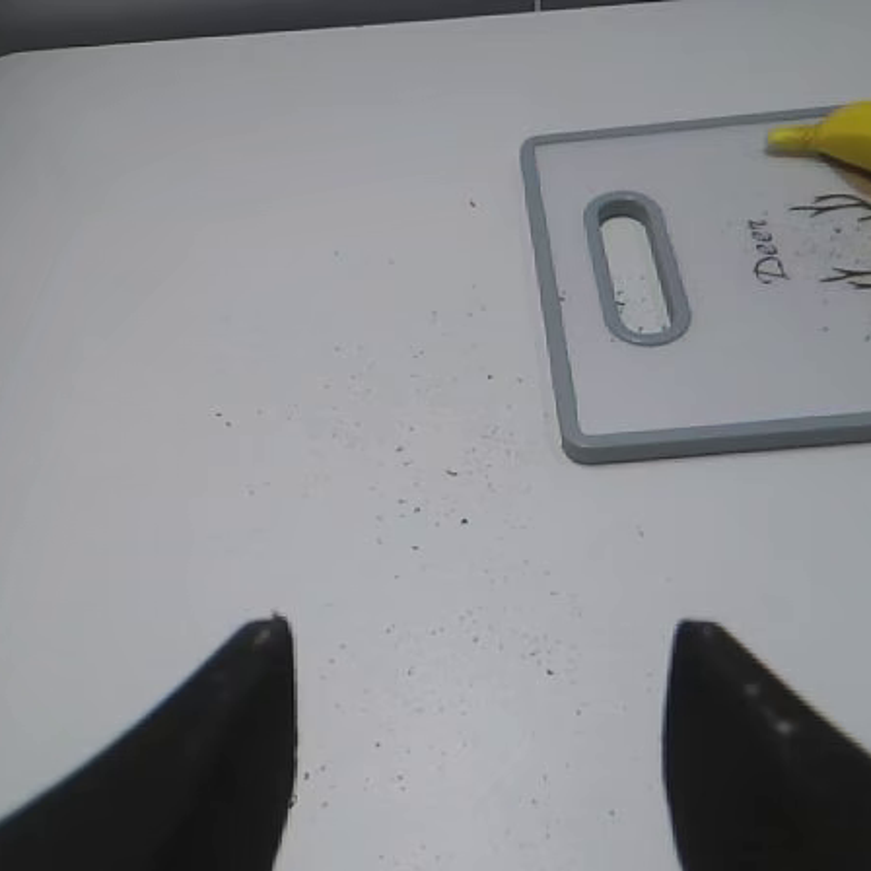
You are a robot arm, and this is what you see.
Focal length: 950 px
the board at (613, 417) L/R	right
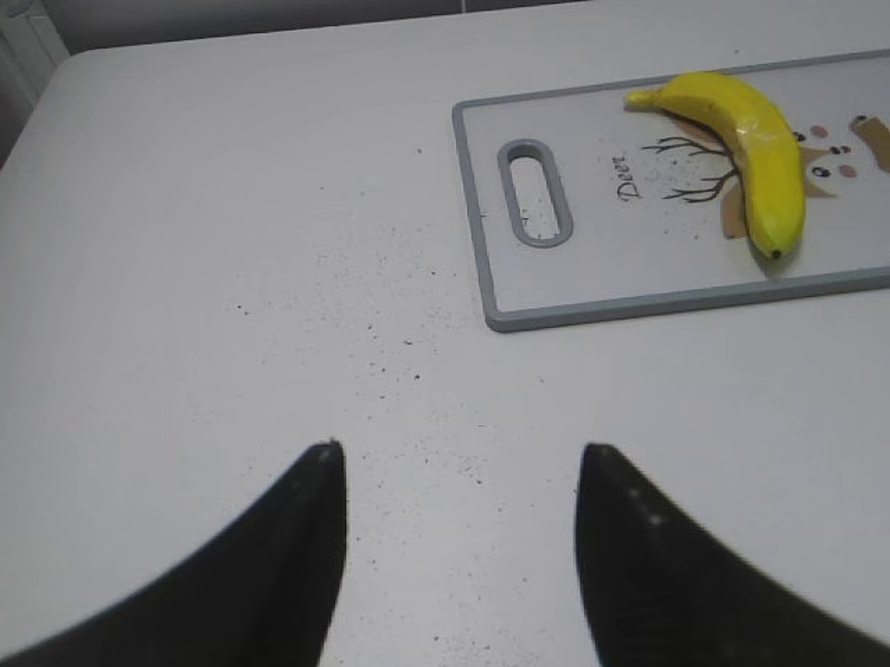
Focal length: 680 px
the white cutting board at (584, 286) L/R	right
